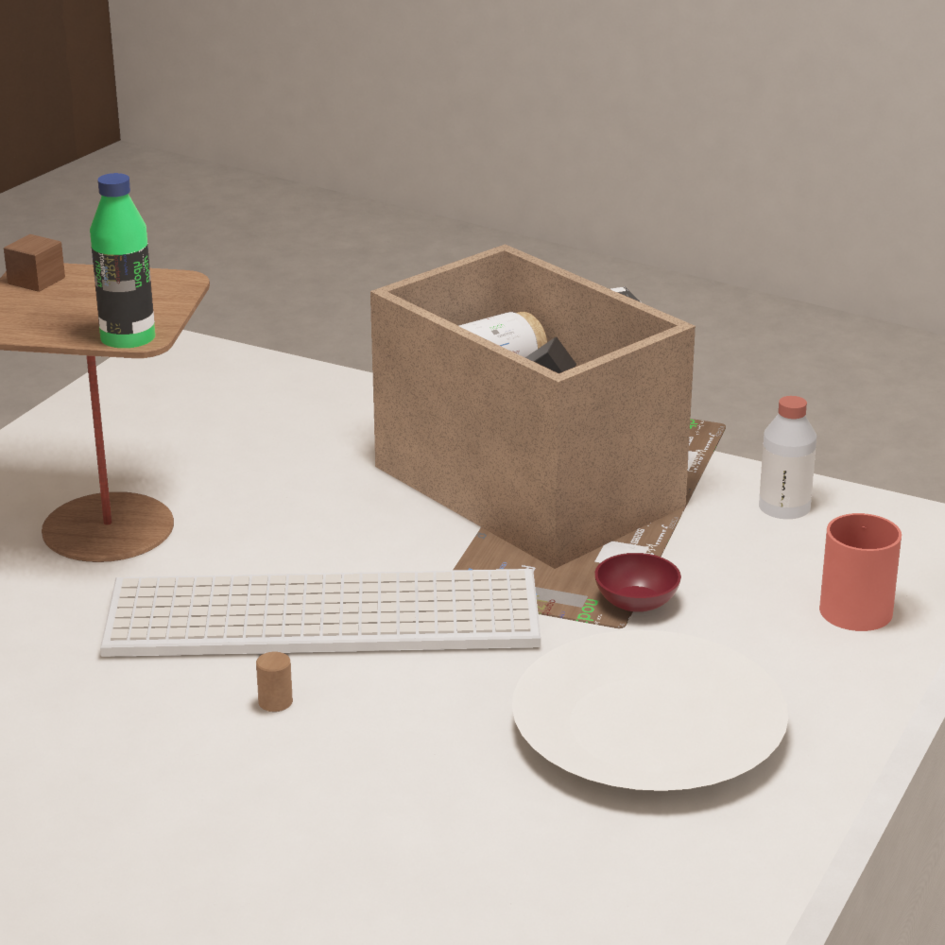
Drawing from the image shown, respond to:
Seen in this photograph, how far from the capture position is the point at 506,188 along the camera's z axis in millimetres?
5108

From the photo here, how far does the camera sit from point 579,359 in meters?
2.34

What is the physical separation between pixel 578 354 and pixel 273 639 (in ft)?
1.71

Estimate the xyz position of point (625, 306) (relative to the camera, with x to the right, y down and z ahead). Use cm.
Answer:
(16.6, -18.0, 225.6)

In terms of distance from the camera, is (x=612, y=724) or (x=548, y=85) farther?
(x=548, y=85)

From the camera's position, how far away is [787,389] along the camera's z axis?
439.2 cm

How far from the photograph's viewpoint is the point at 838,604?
2085mm

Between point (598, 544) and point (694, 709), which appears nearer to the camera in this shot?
point (694, 709)

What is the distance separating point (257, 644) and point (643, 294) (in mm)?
2904

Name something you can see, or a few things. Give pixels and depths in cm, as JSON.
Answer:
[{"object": "mug", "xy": [860, 572], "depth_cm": 205.7}, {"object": "bowl", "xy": [637, 580], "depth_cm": 215.7}]

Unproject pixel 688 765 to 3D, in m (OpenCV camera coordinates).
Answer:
(0.196, 0.267, 1.889)

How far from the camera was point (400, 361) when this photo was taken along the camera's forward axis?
2.28 metres

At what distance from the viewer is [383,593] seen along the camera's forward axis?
211.8 centimetres

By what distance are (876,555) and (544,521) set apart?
0.35 m

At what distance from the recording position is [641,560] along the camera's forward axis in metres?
2.16

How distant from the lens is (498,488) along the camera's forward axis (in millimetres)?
2221

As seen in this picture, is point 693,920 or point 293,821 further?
point 293,821

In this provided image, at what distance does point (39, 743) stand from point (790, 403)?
87.4 centimetres
